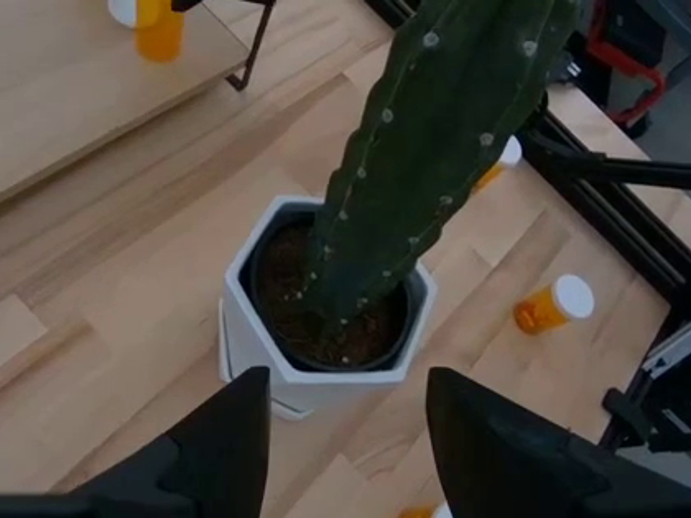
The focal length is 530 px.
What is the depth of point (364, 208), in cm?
24.4
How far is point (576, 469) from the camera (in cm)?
6.5
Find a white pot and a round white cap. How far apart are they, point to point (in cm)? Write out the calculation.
White pot: at (293, 385), depth ≈ 32.8 cm
Round white cap: at (575, 298), depth ≈ 51.4 cm
Offset in the image plane ≈ 27.4 cm
Depth offset = 51.4 − 32.8 = 18.6 cm
Distance = √(offset in the image plane² + depth offset²) = √(27.4² + 18.6²) = 33.1 cm
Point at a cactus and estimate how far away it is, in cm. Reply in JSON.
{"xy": [476, 48], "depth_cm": 17.8}
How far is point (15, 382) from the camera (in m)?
0.395
